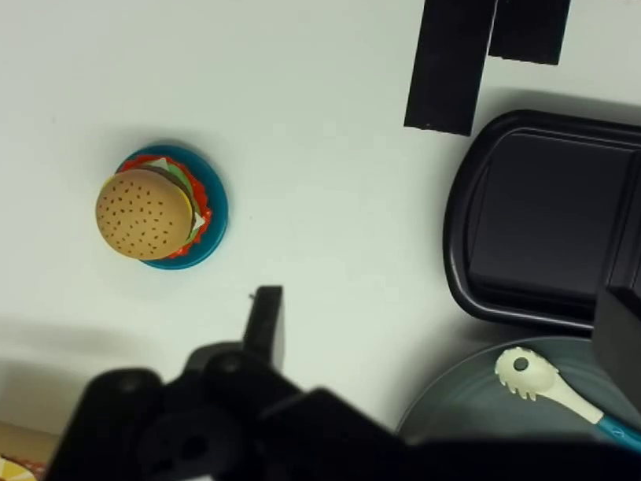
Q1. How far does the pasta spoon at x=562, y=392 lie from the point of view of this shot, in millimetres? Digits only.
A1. 445

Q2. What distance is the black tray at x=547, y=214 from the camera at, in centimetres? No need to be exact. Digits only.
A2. 43

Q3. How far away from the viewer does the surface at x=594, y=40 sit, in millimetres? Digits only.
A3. 408

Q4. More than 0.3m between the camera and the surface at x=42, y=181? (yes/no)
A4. Yes.

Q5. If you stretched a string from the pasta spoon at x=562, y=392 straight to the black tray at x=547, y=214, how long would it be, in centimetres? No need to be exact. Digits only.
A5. 14

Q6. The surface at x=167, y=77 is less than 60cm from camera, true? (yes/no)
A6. Yes.

